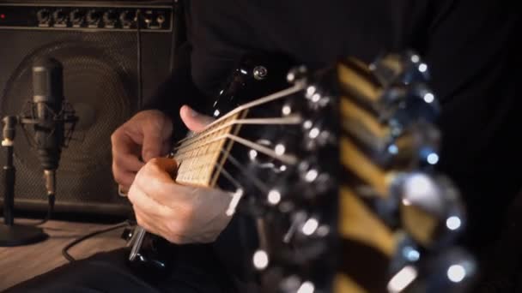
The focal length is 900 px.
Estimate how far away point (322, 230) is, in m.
0.547
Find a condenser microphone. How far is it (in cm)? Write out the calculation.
Pixel: (49, 116)
Edges: (47, 58), (49, 194)
Span in the image = √((49 − 47)² + (194 − 58)²) = 136 px
True span ≈ 23.0 cm
Distance from the camera = focal length × true span / span in the image = 900 × 23.0 / 136 = 152.2 cm
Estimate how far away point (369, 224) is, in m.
0.537
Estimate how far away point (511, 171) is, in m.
0.876
